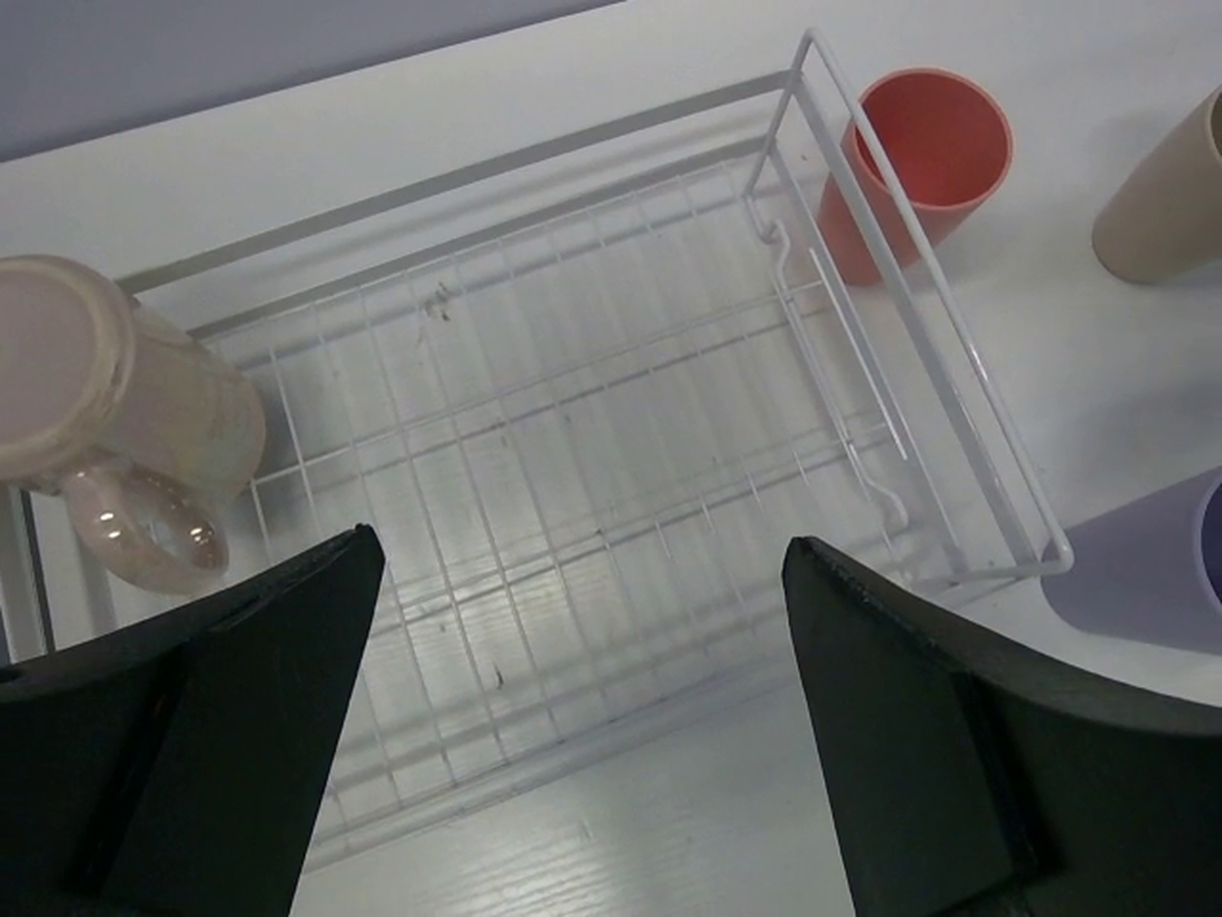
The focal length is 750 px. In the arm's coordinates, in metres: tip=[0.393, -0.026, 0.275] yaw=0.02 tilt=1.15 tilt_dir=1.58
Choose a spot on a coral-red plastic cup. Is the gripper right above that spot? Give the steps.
Coral-red plastic cup: pixel (944, 132)
Where the gripper would land: (588, 624)
Offset right in the image ≈ 0.181 m
Offset up in the image ≈ 0.246 m
Image right, in the arm's axes = (cos(yaw), sin(yaw)) = (cos(0.02), sin(0.02)) = (1.000, 0.020)
Image up, in the arm's axes = (-sin(yaw), cos(yaw)) = (-0.020, 1.000)
Move = offset right × image right + offset up × image up = 0.181 × (1.000, 0.020) + 0.246 × (-0.020, 1.000) = (0.176, 0.250) m
Target = tip + move = (0.393, -0.026) + (0.176, 0.250) = (0.569, 0.224) m
Distance to move = √(0.176² + 0.250²) = 0.306 m
Lined up (within 0.02 m)? 0.306 ≥ 0.02, so no
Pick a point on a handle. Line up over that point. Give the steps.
Handle: pixel (134, 516)
Where the gripper would land: (588, 624)
Offset right in the image ≈ -0.170 m
Offset up in the image ≈ 0.030 m
Image right, in the arm's axes = (cos(yaw), sin(yaw)) = (cos(0.02), sin(0.02)) = (1.000, 0.020)
Image up, in the arm's axes = (-sin(yaw), cos(yaw)) = (-0.020, 1.000)
Move = offset right × image right + offset up × image up = -0.170 × (1.000, 0.020) + 0.030 × (-0.020, 1.000) = (-0.171, 0.027) m
Target = tip + move = (0.393, -0.026) + (-0.171, 0.027) = (0.222, 0.001) m
Distance to move = √((-0.171)² + 0.027²) = 0.173 m
Lined up before the move (within 0.02 m)? 0.173 ≥ 0.02, so no
